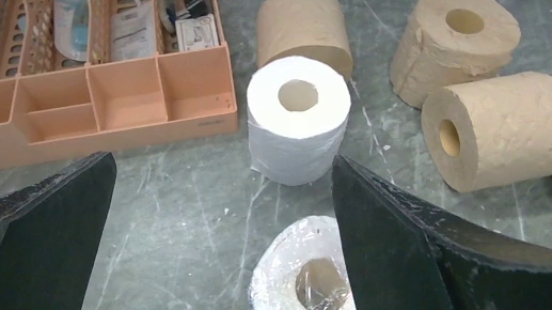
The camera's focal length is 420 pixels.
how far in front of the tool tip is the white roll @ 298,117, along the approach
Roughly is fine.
Moving straight along its axis, the tool tip reaches the level of the white roll @ 298,117 after 7 inches.
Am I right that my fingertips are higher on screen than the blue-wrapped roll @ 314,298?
Yes.
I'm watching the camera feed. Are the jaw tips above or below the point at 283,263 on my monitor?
The jaw tips appear above the point at 283,263 in the image.
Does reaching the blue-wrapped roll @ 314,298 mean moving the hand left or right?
In this image, the blue-wrapped roll @ 314,298 sits on the gripper's right.
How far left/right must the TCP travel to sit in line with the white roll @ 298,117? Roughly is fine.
The lateral move that lines the hand up with the white roll @ 298,117 is 2 inches right.
